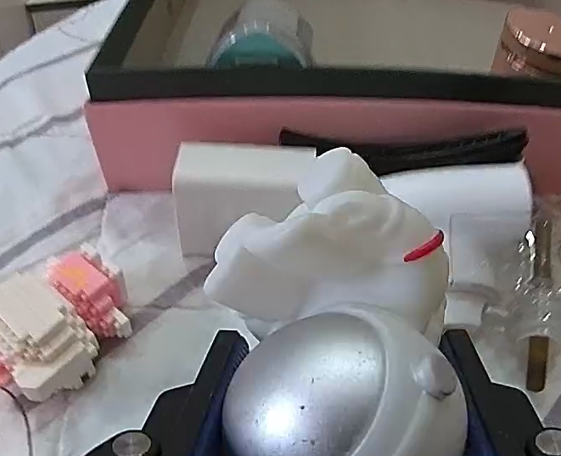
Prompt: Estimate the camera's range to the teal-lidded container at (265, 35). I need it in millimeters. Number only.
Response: 178

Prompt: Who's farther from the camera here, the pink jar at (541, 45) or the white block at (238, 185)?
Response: pink jar

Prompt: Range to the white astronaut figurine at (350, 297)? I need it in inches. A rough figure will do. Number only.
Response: 4

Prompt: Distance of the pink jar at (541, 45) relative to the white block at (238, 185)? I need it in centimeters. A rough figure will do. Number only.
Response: 15

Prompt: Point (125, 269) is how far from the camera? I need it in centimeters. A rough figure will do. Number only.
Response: 19

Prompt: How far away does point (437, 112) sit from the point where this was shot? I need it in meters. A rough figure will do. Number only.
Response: 0.19

